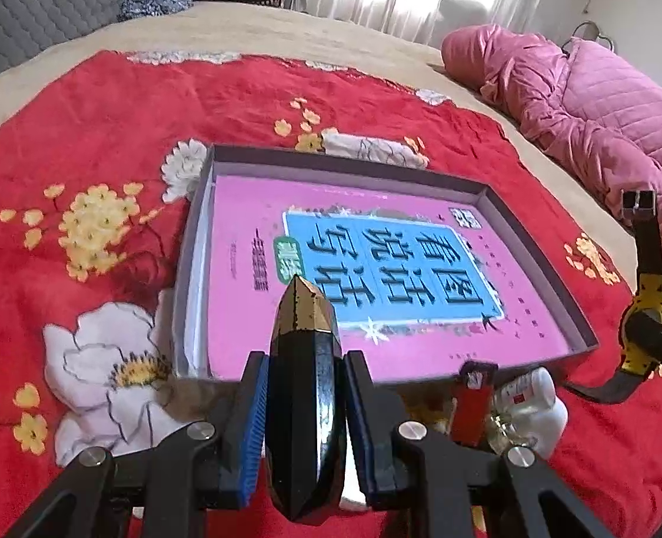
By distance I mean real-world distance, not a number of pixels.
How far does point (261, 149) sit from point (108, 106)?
241mm

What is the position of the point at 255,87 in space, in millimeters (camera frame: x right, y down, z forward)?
(-105, -261, 467)

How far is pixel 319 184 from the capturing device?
1.102ft

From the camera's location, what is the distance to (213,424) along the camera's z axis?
7.8 cm

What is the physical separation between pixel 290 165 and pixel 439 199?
0.543 feet

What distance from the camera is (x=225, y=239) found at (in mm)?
252

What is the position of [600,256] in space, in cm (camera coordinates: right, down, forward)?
(39.8, -1.8, 42.4)

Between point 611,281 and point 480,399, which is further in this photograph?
point 611,281

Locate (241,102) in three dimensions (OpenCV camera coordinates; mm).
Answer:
(-114, -218, 426)

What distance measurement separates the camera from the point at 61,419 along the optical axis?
0.132m

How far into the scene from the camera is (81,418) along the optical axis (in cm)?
12.7

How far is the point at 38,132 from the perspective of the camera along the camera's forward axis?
281mm

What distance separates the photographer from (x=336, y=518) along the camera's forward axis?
0.144m

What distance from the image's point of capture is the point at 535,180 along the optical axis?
1.779ft

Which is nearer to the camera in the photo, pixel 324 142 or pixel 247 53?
pixel 324 142

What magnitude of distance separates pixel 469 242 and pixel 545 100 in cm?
71.9

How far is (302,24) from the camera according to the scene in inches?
44.36

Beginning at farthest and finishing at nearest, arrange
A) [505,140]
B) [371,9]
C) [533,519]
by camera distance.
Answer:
[371,9]
[505,140]
[533,519]

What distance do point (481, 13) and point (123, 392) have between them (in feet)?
10.768

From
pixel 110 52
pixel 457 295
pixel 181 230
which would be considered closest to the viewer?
pixel 181 230

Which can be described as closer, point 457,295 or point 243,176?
point 457,295

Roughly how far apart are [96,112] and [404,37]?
8.938 feet

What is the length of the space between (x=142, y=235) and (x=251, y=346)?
11.9 cm
